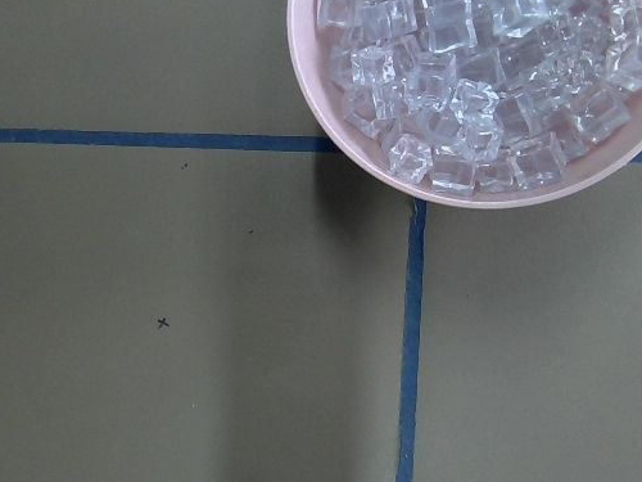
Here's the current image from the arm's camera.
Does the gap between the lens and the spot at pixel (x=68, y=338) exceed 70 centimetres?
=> No
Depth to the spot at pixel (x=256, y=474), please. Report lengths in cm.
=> 39.4 centimetres
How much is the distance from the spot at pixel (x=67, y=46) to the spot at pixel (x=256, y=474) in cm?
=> 32.7 centimetres
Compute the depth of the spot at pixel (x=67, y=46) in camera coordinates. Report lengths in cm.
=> 42.9 centimetres
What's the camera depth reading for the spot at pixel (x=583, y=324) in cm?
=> 36.8 centimetres
